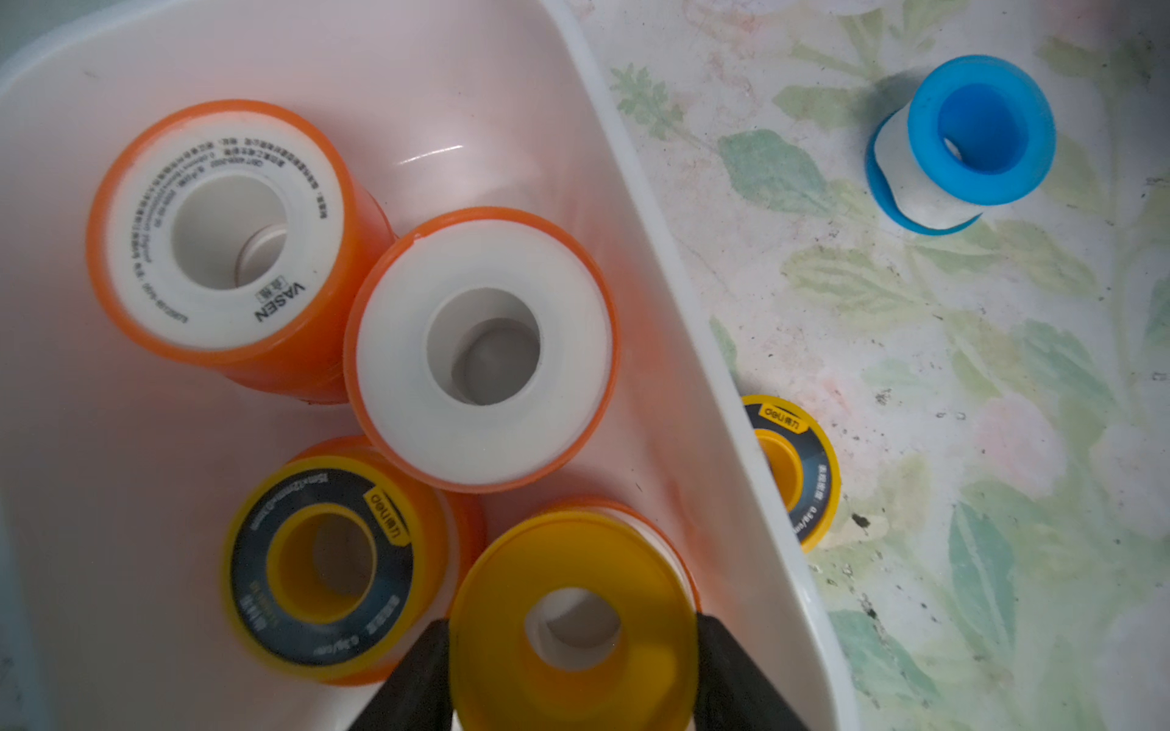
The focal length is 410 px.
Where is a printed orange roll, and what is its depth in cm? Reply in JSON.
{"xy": [237, 237], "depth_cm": 12.0}
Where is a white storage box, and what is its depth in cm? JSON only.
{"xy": [457, 95], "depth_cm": 14.2}
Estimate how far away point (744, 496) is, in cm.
9.7
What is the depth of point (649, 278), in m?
0.106
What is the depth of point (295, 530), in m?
0.113
